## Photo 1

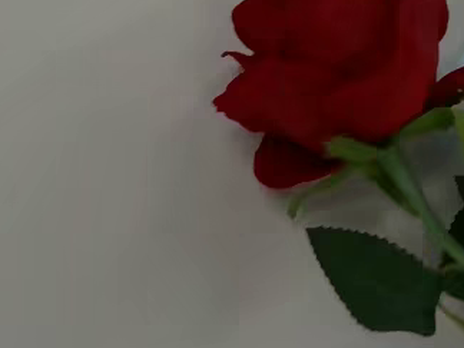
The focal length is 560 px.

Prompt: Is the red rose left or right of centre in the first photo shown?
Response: right

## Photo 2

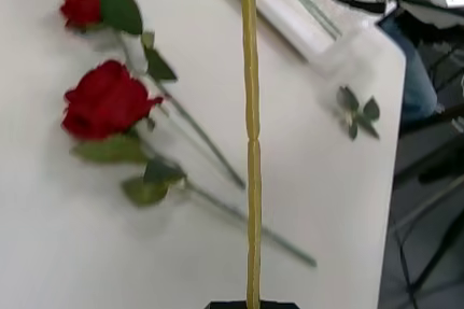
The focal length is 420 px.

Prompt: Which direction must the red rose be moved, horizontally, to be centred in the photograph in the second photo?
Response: right

